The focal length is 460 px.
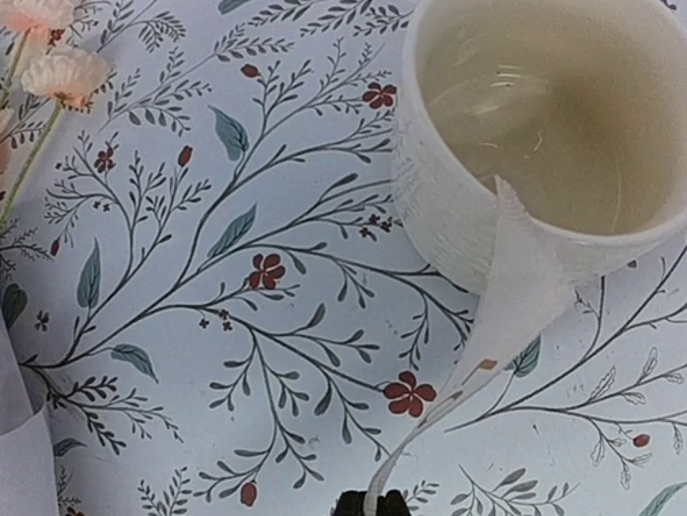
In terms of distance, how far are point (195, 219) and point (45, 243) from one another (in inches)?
3.58

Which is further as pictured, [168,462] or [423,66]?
[168,462]

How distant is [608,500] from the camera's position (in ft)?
0.502

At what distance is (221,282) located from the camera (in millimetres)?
190

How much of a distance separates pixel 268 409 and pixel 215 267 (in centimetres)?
6.3

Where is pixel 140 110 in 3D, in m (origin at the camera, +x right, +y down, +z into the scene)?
(-0.103, -0.074, 0.211)

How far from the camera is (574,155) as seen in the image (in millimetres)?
175

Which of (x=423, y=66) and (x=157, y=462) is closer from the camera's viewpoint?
(x=423, y=66)

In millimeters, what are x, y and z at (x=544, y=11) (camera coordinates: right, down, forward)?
(64, -80, 125)

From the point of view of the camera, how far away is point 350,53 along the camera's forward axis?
0.658 feet

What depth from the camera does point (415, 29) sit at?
10.5 cm

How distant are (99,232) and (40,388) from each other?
0.087 meters

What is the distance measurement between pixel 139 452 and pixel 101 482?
0.031 m

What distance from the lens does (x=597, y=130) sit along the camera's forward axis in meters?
0.170

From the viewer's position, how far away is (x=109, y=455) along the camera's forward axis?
18.5 centimetres

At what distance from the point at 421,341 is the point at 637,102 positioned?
4.72 inches

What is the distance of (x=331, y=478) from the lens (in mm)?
171

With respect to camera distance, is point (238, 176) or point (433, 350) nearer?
point (433, 350)

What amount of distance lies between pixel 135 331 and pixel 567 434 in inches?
7.46

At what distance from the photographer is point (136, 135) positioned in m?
0.209

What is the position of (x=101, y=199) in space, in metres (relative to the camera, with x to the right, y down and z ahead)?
(-0.119, -0.029, 0.206)
